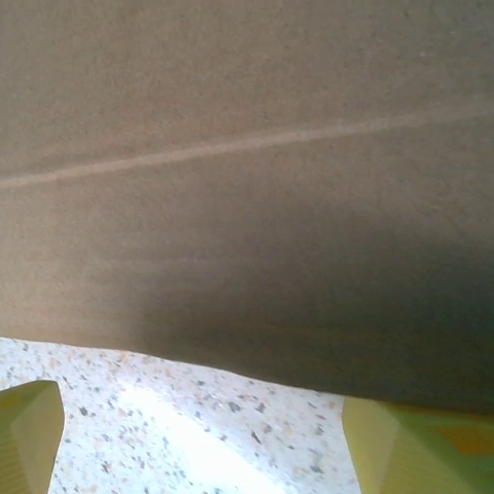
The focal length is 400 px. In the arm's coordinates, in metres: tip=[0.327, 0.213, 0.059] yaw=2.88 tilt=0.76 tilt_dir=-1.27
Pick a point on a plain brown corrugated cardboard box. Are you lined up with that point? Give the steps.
Plain brown corrugated cardboard box: at (261, 189)
Where the gripper would land if lowered vertically: (268, 374)
Error right in the picture: about 0.019 m
Error up in the picture: about 0.045 m
Picture right, in the arm's axes = (cos(yaw), sin(yaw)) = (cos(2.88), sin(2.88)) = (-0.966, 0.259)
Picture up, in the arm's axes = (-sin(yaw), cos(yaw)) = (-0.259, -0.966)
Move = error right * picture right + error up * picture up = 0.019 * (-0.966, 0.259) + 0.045 * (-0.259, -0.966) = (-0.030, -0.039) m
Goal = tip + move = (0.327, 0.213) + (-0.030, -0.039) = (0.297, 0.174) m
Length of the move = sqrt((-0.030)^2 + (-0.039)^2) = 0.049 m
Lined up (within 0.02 m)? 0.049 >= 0.02, so no
